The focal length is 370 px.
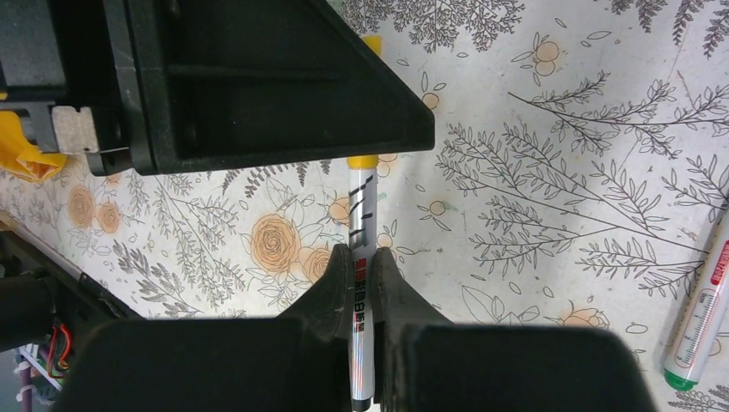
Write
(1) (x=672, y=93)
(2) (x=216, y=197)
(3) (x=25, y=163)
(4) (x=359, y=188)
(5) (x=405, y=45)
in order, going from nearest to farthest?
(4) (x=359, y=188) → (1) (x=672, y=93) → (5) (x=405, y=45) → (2) (x=216, y=197) → (3) (x=25, y=163)

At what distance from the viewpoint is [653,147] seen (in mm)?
164

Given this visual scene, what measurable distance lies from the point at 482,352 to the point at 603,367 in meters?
0.010

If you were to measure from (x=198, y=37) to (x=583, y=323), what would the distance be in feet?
0.643

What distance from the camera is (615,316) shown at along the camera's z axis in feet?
0.566

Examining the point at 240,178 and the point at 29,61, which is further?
the point at 240,178

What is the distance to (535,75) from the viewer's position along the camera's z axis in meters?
0.182

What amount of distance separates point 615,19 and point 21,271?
50.8 cm

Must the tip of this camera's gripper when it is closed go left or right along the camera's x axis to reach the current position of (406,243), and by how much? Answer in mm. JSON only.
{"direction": "right", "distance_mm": 22}

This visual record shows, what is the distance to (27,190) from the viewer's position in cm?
36.5

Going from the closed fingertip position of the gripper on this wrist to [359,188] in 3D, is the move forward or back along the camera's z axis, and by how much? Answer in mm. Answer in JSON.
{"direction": "back", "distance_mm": 21}

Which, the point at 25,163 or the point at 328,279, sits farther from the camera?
the point at 25,163

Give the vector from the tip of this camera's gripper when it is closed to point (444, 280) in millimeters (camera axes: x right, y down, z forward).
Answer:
(42, 20, 55)

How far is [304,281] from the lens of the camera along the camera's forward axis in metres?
0.240

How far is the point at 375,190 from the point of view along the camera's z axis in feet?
0.430

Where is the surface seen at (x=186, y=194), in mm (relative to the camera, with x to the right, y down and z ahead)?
(-137, -12, 279)

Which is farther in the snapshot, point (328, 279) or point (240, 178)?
point (240, 178)

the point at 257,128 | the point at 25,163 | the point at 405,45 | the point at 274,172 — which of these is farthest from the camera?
the point at 25,163

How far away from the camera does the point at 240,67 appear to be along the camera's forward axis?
95 mm

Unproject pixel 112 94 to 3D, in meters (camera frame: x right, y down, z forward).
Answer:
(-0.058, -0.026, 0.083)

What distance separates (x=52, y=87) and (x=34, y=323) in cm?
35.3

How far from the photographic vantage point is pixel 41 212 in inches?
14.08

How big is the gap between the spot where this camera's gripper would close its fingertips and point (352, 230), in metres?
0.021

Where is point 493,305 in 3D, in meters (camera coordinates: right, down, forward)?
(0.065, 0.050, 0.194)

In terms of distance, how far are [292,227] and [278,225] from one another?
12 millimetres

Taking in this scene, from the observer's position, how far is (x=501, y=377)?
3.1 centimetres

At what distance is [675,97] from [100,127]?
209mm
